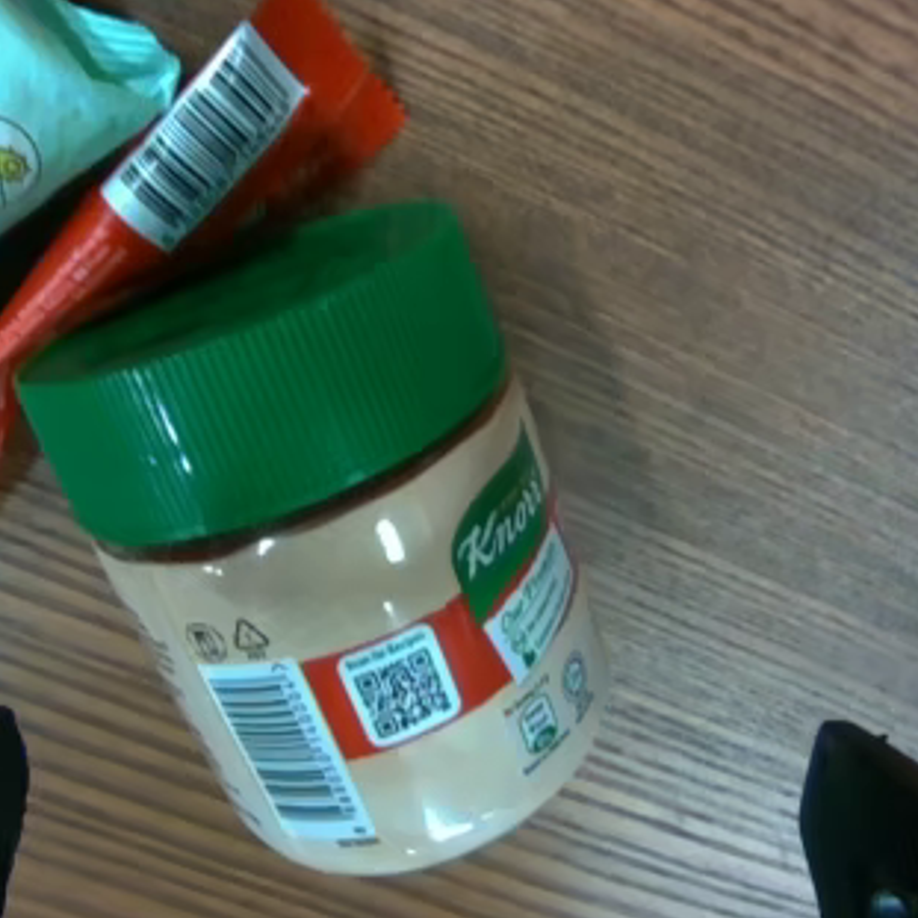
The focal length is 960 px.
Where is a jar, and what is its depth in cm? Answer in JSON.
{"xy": [281, 420], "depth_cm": 11.2}
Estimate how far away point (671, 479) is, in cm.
18.0
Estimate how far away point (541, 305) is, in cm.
16.9
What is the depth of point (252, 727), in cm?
12.5
